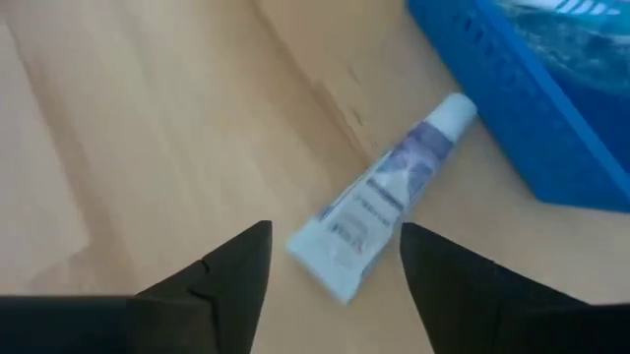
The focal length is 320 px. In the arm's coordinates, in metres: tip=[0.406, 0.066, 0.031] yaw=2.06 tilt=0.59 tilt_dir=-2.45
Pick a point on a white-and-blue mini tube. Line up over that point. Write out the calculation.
White-and-blue mini tube: at (382, 200)
Going straight down, the gripper lands at: (345, 236)
Gap right in the picture ≈ 0.015 m
Gap up in the picture ≈ 0.016 m
Picture right, in the arm's axes = (cos(yaw), sin(yaw)) = (cos(2.06), sin(2.06)) = (-0.470, 0.883)
Picture up, in the arm's axes = (-sin(yaw), cos(yaw)) = (-0.883, -0.470)
Move = gap right * picture right + gap up * picture up = 0.015 * (-0.470, 0.883) + 0.016 * (-0.883, -0.470) = (-0.021, 0.006) m
New position = tip + move = (0.406, 0.066) + (-0.021, 0.006) = (0.385, 0.072) m
Length of the move = sqrt((-0.021)^2 + 0.006^2) = 0.022 m
Lined up before the move (within 0.02 m)? 0.022 >= 0.02, so no
